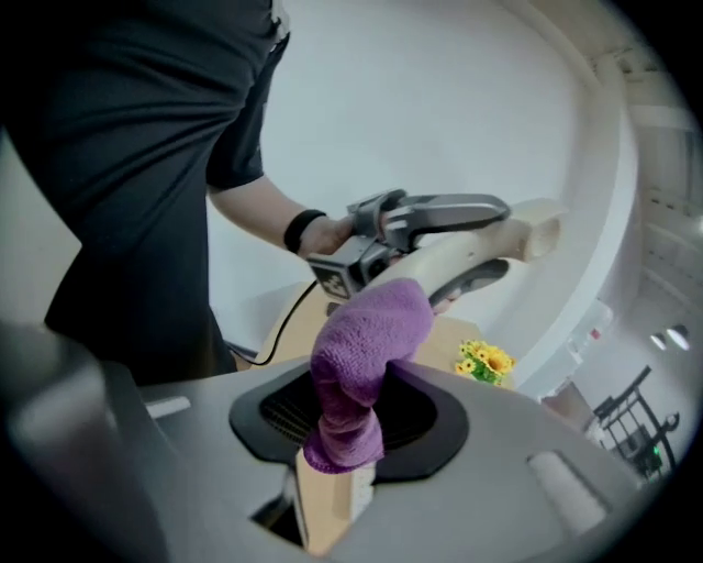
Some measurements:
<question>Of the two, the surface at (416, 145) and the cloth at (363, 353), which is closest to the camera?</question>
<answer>The cloth at (363, 353) is the nearer one.</answer>
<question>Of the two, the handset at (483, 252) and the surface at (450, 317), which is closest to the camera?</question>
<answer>The handset at (483, 252) is the nearer one.</answer>
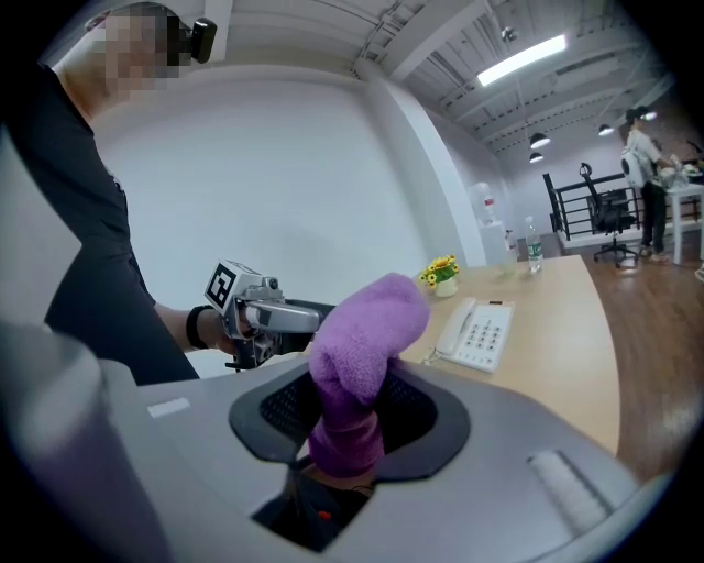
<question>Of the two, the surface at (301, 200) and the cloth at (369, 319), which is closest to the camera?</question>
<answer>The cloth at (369, 319) is the nearer one.</answer>
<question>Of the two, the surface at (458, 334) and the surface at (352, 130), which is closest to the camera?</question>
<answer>The surface at (458, 334) is the nearer one.</answer>
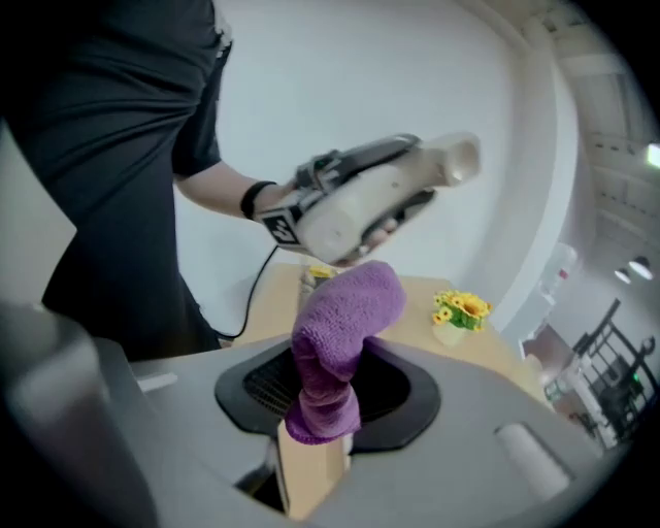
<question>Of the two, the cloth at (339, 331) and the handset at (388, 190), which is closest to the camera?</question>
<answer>The cloth is the nearer one.</answer>
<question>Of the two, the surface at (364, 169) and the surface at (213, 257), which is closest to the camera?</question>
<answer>The surface at (364, 169) is the nearer one.</answer>
